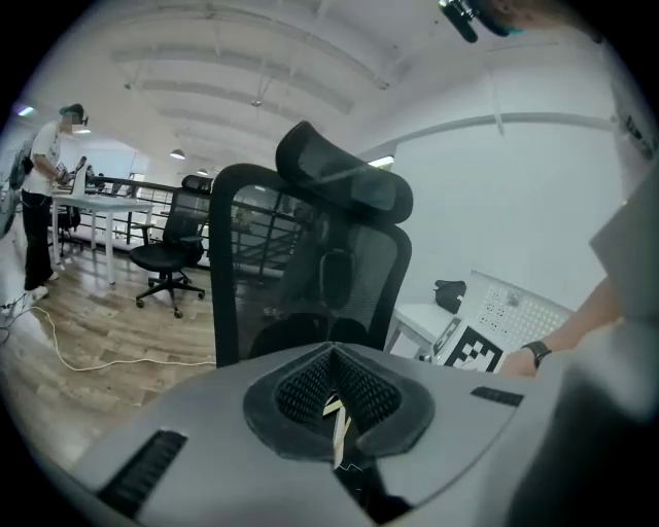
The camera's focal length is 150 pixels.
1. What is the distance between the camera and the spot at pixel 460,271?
About 0.801 meters
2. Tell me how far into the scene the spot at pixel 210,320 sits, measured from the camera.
About 1.023 meters
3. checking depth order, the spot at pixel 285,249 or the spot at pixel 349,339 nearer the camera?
The spot at pixel 285,249
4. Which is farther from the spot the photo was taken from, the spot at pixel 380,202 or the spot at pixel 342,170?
The spot at pixel 380,202
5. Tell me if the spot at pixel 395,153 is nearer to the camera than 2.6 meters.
Yes
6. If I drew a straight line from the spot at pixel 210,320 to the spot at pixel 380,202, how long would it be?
About 1.427 meters
